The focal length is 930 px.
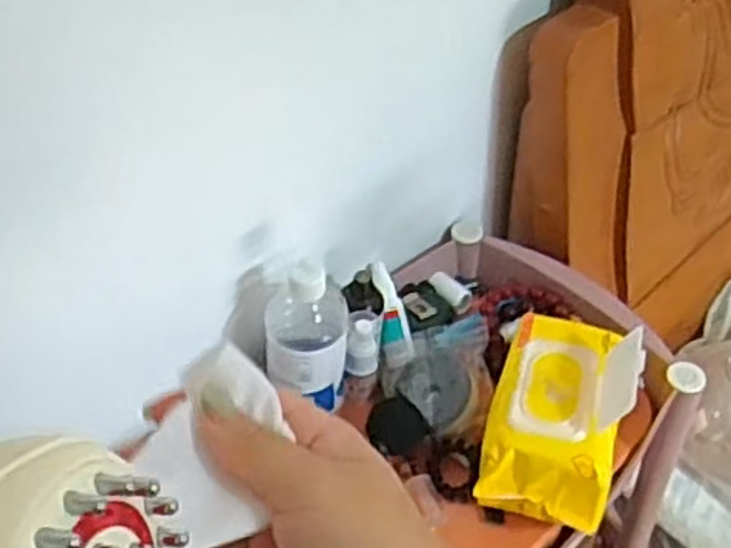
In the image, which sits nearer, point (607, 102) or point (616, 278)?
point (607, 102)

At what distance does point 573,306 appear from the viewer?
90.4 centimetres

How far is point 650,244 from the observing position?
101.6 centimetres

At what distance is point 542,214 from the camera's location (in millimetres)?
935

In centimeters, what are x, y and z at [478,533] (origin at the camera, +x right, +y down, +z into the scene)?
(9.3, 21.4, 77.4)

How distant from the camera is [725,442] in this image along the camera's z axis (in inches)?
42.02

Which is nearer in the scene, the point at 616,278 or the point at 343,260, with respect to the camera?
the point at 343,260

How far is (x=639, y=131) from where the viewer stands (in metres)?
0.913

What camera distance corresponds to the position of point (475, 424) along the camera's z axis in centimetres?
81.2

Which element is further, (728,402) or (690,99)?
(728,402)

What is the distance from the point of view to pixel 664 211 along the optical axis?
100.7cm

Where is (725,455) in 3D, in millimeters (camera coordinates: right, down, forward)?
(413, 207, 1071)

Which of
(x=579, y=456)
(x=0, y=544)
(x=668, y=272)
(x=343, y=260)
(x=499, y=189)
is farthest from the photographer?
(x=668, y=272)

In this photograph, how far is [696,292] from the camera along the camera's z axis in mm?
1154

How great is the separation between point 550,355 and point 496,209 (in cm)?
24.1

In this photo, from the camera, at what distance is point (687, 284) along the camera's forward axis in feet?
3.669

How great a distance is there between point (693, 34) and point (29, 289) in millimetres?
658

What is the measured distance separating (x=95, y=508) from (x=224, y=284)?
1.673 ft

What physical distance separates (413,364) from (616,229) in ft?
0.925

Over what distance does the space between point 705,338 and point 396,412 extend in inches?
21.13

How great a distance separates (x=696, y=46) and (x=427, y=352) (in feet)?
1.335

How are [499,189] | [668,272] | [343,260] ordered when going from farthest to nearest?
[668,272]
[499,189]
[343,260]

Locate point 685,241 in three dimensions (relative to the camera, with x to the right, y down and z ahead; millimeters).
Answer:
(367, -37, 1064)
